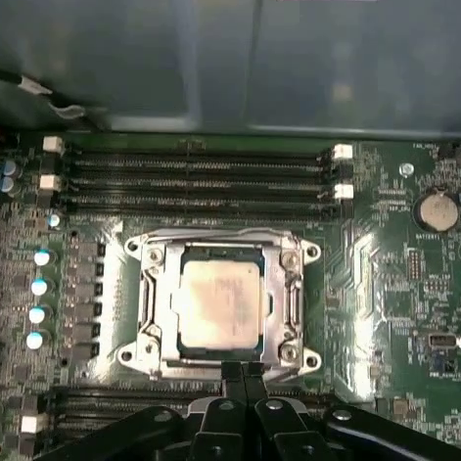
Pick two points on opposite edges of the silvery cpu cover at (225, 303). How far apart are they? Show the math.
Physical size ≈ 8.3 cm
Opposite edges: (138, 299), (303, 307)
Size in the image = √((303 - 138)² + (307 - 299)²) = 165 px
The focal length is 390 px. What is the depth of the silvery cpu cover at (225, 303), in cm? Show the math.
Depth = focal length × physical size / size in the image = 390 × 8.3 / 165 = 19.6 cm
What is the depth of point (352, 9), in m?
0.117
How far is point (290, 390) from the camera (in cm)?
19.4
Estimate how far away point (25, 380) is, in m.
0.195
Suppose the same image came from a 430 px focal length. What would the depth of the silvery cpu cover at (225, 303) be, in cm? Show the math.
Depth = focal length × physical size / size in the image = 430 × 8.3 / 165 = 21.6 cm
